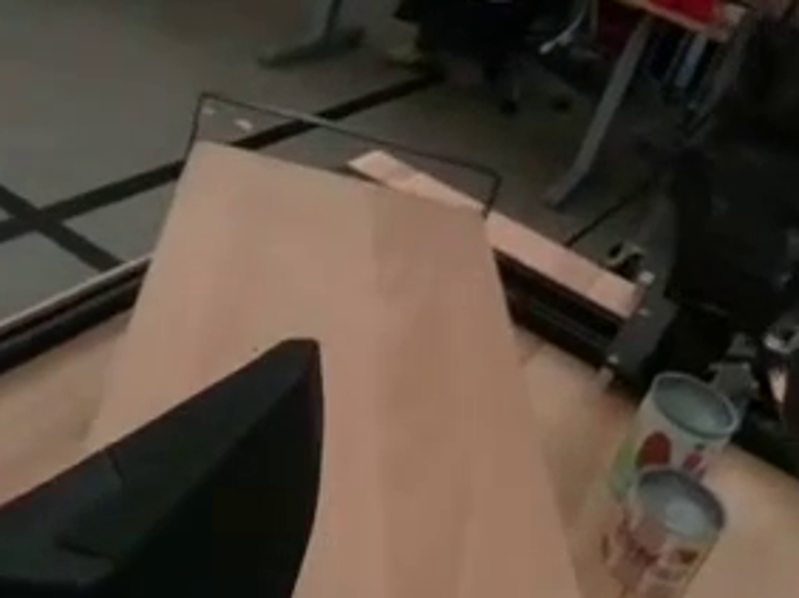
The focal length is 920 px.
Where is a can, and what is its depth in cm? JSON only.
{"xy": [664, 534], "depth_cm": 56.6}
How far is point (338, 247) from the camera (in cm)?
53.6
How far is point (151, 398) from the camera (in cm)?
38.0
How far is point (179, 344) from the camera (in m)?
0.42
